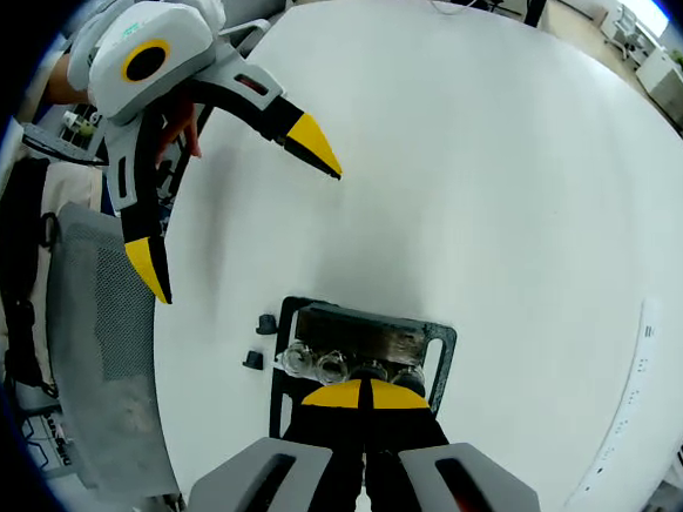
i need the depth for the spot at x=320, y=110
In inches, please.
Around 8.9 in
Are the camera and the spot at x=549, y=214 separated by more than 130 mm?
Yes
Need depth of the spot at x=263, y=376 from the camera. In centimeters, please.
Around 19.8 cm
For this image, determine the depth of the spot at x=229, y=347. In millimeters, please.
Around 209 mm
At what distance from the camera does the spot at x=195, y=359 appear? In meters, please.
Around 0.216 m
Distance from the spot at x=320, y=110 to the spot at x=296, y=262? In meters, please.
Around 0.156 m
